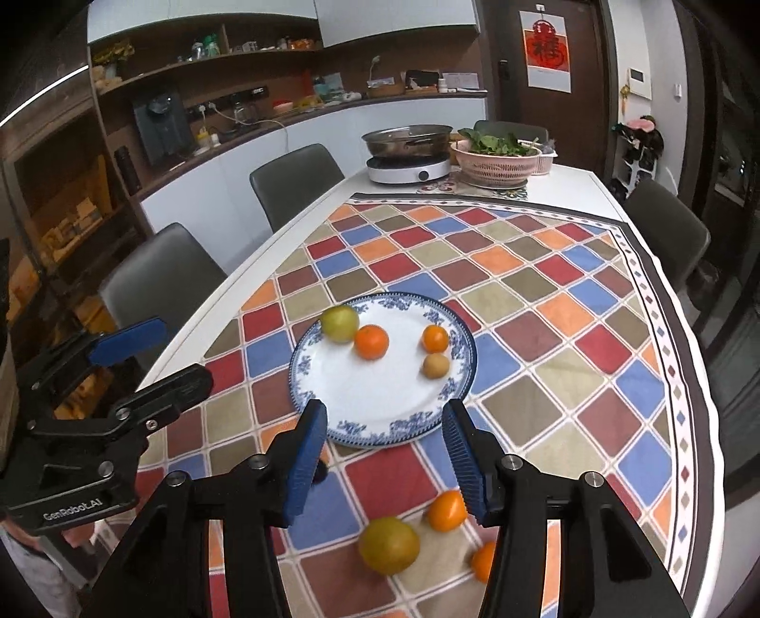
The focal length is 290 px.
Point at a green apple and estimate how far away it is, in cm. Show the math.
Pixel: (340, 323)
Edge pixels: (320, 328), (359, 321)
Size in pixels = √((359 − 320)² + (328 − 321)²) = 40 px
Real size ≈ 4.8 cm
Depth = focal length × real size / size in pixels = 290 × 4.8 / 40 = 34.8 cm
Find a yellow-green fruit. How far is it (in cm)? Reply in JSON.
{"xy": [388, 545], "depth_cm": 16.6}
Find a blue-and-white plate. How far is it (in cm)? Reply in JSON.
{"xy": [371, 404], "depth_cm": 30.0}
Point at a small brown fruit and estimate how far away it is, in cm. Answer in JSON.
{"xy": [436, 366], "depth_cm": 30.0}
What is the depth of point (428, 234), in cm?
53.5
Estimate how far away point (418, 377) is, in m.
0.315
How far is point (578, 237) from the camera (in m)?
0.472
